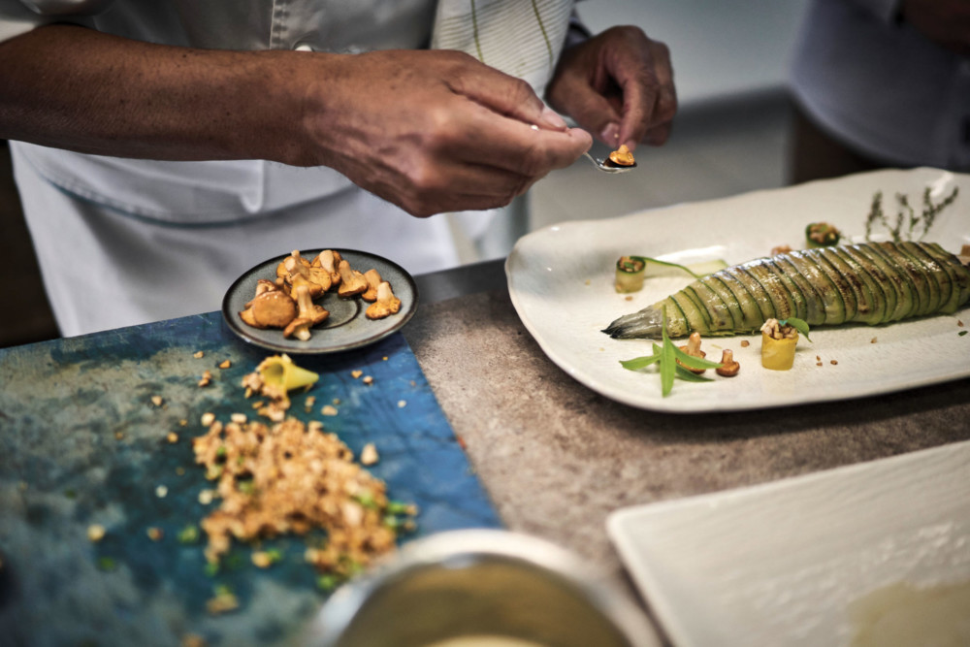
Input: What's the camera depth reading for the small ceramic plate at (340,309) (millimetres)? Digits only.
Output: 611
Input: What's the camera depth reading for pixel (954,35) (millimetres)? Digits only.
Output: 927
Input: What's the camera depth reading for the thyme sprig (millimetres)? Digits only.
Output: 763
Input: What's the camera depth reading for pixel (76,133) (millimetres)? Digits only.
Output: 606
